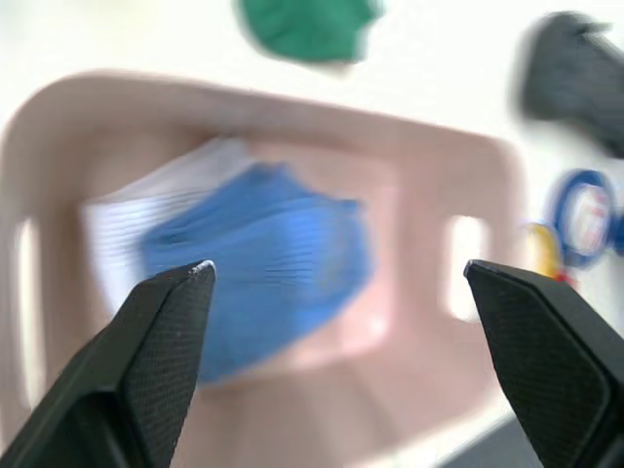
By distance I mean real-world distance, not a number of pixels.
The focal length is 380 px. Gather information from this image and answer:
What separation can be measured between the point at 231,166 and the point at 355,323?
0.533 ft

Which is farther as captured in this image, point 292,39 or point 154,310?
point 292,39

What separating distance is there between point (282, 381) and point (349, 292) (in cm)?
7.4

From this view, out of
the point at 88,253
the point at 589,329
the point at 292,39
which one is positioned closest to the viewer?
the point at 589,329

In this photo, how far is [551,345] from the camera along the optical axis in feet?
0.22

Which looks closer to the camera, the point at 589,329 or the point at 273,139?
the point at 589,329

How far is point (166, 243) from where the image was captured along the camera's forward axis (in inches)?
7.04

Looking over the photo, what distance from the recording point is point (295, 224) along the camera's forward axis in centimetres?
20.0

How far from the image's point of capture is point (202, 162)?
0.20m

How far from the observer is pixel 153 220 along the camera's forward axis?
0.18m

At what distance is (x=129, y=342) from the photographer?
0.06m

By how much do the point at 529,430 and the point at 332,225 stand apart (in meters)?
0.15

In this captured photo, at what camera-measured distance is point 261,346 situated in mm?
219

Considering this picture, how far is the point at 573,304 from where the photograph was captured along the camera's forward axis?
6.8 centimetres

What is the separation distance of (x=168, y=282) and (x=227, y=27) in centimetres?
19.6

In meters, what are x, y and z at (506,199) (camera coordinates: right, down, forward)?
(0.117, -0.020, 0.227)

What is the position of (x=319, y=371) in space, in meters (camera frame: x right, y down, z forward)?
(0.005, 0.094, 0.257)

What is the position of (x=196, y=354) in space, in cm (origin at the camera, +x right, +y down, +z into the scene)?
(-2.6, 2.8, 8.7)

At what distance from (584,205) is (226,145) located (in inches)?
17.86

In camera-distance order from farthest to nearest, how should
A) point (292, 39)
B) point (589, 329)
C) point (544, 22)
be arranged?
1. point (544, 22)
2. point (292, 39)
3. point (589, 329)

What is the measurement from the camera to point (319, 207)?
0.686 ft

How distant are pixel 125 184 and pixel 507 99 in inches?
14.10

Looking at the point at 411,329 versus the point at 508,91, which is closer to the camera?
the point at 411,329
